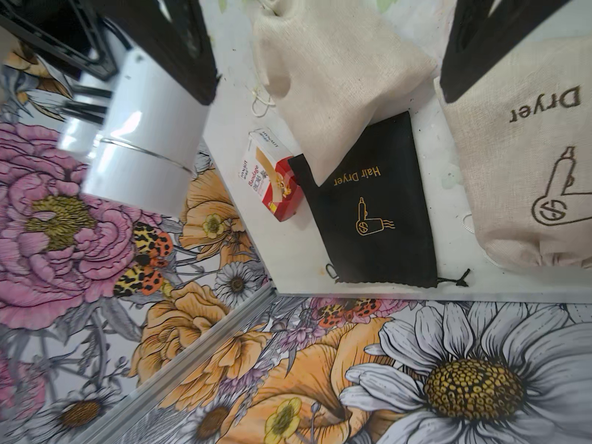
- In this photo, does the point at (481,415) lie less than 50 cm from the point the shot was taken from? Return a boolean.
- true
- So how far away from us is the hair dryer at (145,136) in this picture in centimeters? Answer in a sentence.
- From where the picture was taken, the hair dryer at (145,136) is about 20.1 cm away.
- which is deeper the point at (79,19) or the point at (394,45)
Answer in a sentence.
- Between the point at (394,45) and the point at (79,19), the one that lies farther from the camera is the point at (394,45).
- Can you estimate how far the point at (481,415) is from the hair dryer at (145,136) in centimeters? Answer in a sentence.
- The actual distance between the hair dryer at (145,136) and the point at (481,415) is close to 39.6 cm.
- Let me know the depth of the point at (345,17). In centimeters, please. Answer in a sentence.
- The estimated depth of the point at (345,17) from the camera is 27.2 cm.
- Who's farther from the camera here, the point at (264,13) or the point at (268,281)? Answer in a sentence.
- Of the point at (264,13) and the point at (268,281), the one sitting further away is the point at (268,281).
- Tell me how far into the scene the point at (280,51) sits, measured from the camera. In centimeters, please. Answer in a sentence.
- The point at (280,51) sits 31.0 cm from the camera.
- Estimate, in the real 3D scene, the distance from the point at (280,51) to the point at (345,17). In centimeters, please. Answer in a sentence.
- The segment joining the point at (280,51) and the point at (345,17) has a length of 8.3 cm.
